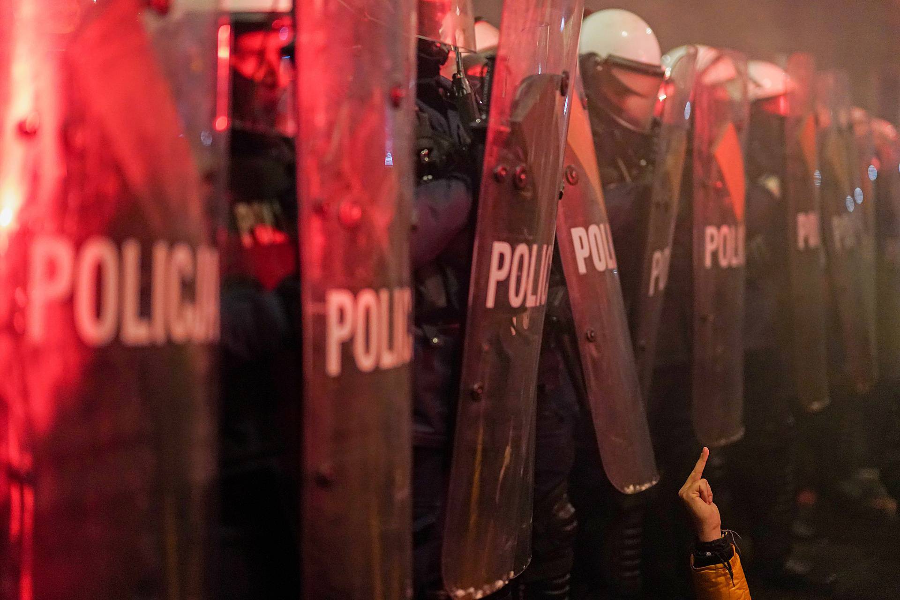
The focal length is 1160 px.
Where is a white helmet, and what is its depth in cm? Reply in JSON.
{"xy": [622, 66], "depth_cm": 313.0}
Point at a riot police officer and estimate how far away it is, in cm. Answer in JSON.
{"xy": [776, 323], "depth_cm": 360.1}
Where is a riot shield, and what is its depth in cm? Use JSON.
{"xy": [603, 316], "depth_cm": 277.6}
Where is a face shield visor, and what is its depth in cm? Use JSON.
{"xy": [264, 77], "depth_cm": 209.9}
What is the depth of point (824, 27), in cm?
366.2
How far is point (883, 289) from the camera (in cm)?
402.9
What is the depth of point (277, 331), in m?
2.077
